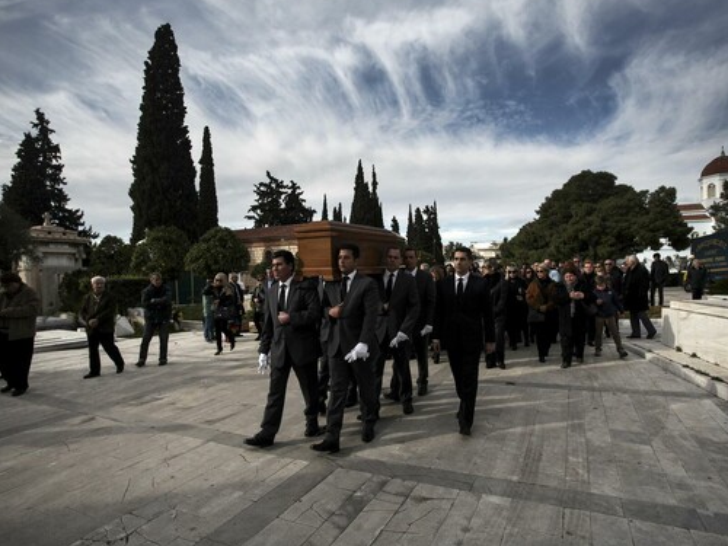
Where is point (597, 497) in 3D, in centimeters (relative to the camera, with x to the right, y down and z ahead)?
(164, 157, 289)

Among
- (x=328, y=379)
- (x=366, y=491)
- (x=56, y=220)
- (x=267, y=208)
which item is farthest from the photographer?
(x=267, y=208)

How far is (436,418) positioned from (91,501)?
3.29 meters

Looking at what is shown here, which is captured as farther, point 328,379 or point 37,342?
point 37,342

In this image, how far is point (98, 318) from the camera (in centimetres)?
720

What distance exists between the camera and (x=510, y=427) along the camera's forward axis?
4.33 meters

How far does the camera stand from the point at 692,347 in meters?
7.03

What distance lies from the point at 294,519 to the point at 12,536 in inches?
70.8

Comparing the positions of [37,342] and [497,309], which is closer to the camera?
[497,309]

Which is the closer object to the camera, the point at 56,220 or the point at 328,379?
the point at 328,379

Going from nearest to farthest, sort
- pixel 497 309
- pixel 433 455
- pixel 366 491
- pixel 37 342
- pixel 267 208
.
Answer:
pixel 366 491 → pixel 433 455 → pixel 497 309 → pixel 37 342 → pixel 267 208

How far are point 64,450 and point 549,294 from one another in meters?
7.40

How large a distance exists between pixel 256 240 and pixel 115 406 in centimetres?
5081

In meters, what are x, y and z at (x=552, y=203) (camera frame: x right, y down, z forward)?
(20.85, -7.72, 45.37)

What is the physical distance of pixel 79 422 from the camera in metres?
4.87

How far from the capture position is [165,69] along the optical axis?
34786 mm

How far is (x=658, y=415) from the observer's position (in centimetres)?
456

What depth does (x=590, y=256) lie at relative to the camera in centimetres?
3039

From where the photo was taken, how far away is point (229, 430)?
4.45m

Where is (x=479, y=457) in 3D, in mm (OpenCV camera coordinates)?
(1005, 1607, 3575)

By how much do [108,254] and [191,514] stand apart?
3299 centimetres

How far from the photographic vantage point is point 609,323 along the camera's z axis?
789 centimetres

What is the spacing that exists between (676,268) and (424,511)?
52630mm
